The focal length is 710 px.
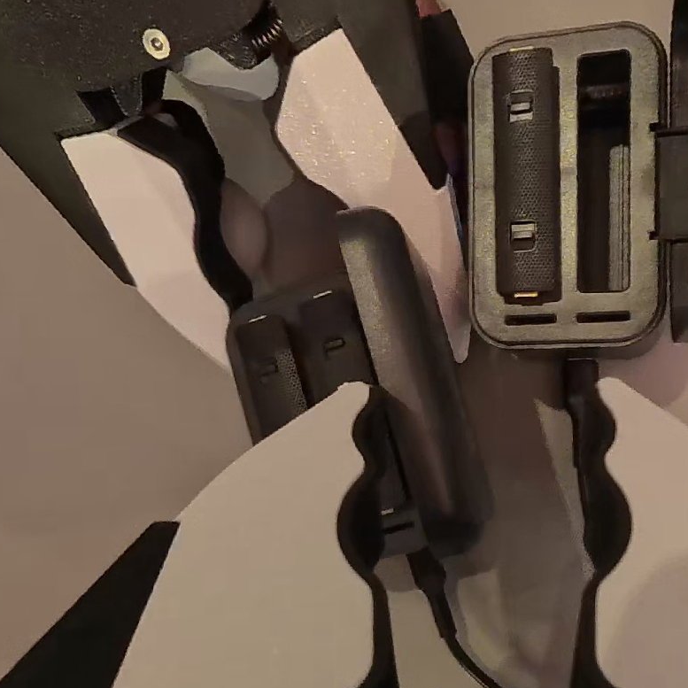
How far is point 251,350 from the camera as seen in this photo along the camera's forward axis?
19.6 centimetres

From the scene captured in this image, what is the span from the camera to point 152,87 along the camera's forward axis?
0.189 meters

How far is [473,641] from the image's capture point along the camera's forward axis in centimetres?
21.7

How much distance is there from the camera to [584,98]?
17.8 centimetres

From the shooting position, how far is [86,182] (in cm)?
20.2

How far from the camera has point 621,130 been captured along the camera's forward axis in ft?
0.578
